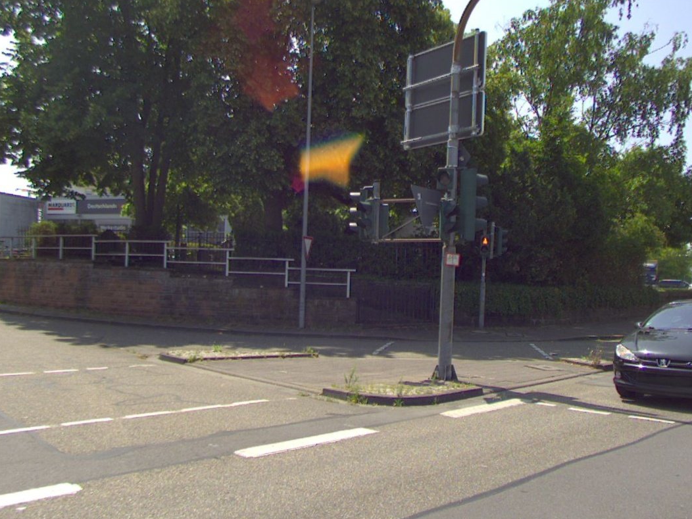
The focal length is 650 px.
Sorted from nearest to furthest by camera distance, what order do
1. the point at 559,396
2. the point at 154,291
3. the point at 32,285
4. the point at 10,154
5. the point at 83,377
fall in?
the point at 559,396, the point at 83,377, the point at 154,291, the point at 32,285, the point at 10,154

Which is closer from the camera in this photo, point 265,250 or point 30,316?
point 30,316

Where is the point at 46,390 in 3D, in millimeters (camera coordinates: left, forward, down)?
(4100, 8748, 1722)

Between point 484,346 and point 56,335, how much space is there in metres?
10.8

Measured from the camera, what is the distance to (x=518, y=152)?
24.3 metres

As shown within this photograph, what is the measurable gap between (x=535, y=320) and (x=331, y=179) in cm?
849

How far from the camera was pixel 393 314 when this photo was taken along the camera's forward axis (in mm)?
22233

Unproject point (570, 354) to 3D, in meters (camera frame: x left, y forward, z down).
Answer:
(-5.07, 14.84, 2.07)

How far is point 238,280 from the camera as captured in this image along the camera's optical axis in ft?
79.0

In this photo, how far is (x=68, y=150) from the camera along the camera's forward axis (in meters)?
24.1

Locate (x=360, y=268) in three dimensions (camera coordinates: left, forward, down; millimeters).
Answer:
(-532, 23956, 311)

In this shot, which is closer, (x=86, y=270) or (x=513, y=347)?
(x=513, y=347)

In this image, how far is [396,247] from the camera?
76.3 feet

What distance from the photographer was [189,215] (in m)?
37.1

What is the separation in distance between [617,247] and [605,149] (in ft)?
15.2

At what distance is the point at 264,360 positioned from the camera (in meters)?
12.5

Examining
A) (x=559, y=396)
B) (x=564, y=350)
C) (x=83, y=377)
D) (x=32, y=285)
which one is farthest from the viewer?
(x=32, y=285)

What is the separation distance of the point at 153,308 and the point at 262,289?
12.6 feet

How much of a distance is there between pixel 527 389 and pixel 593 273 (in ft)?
58.4

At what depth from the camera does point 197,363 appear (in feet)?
39.9

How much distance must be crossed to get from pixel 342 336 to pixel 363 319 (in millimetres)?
2196

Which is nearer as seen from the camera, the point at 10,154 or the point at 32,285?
the point at 32,285

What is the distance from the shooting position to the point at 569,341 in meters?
18.7
